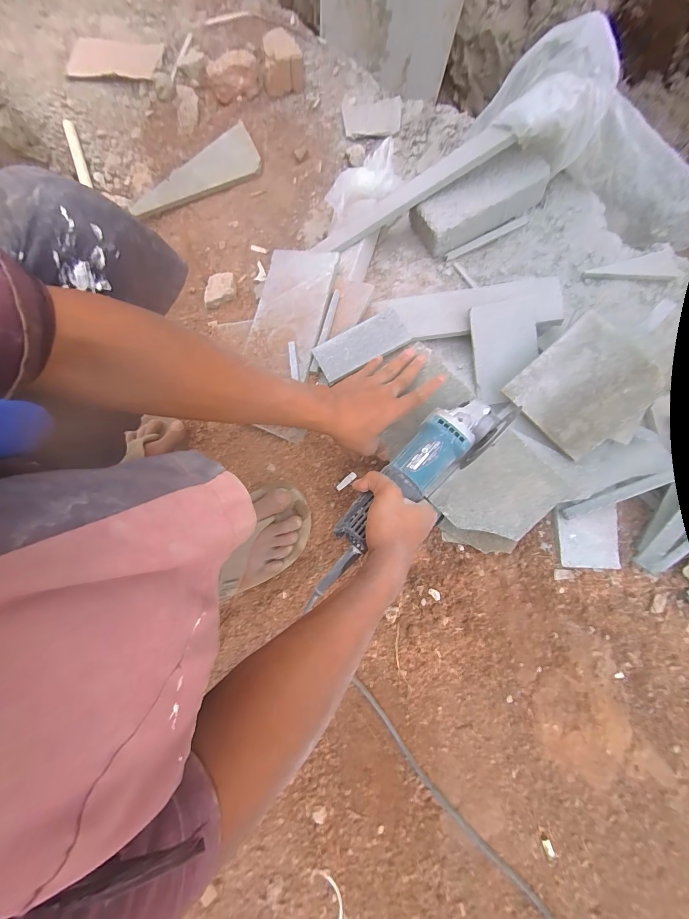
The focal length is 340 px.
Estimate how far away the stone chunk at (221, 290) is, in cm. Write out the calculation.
Edge pixels: (218, 273), (217, 306)
Physical span ≈ 6.7 cm
Apparent span = √((218 − 217)² + (306 − 273)²) = 33 px
Depth = focal length × physical span / apparent span = 340 × 6.7 / 33 = 69.0 cm
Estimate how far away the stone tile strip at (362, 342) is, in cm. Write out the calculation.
Edge pixels: (318, 369), (403, 323)
Physical span ≈ 15.5 cm
Apparent span = √((403 − 318)² + (369 − 323)²) = 97 px
Depth = focal length × physical span / apparent span = 340 × 15.5 / 97 = 54.3 cm
